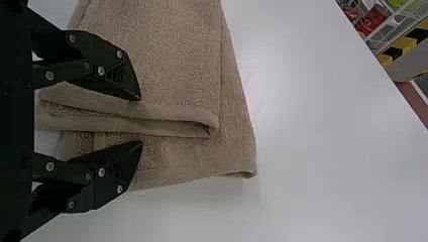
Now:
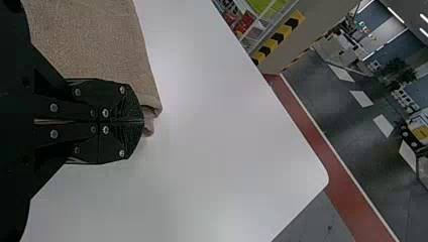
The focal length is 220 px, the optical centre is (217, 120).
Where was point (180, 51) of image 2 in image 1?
[303, 103]
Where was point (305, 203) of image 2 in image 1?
out of view
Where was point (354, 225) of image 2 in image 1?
out of view
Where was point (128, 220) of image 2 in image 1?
out of view
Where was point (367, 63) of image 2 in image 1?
out of view
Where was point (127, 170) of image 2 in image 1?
out of view
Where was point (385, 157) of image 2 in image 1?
out of view
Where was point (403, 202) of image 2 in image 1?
out of view
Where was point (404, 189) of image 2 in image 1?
out of view
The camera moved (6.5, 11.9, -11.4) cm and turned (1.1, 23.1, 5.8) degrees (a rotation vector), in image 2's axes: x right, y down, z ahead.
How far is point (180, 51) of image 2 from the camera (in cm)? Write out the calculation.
In image 1: (303, 103)
Lens distortion: small
With the camera's turn undone = (303, 103) rotated by (-1.1, -23.1, -5.8) degrees = (209, 105)
Parallax in y = 105 - 51 = 54 px
Pixels from centre = 105 - 120 = -15 px
Depth = (focal length × move down - pixels from centre × move ahead) / parallax = (220 × 11.9 - (-15) × (-11.4)) / 54 = (2618 - 171) / 54 = 2447 / 54 = 45.3 cm
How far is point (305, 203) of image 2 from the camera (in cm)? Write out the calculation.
In image 1: out of view, so can't triangulate
Estimated depth ≈ 41.2 cm
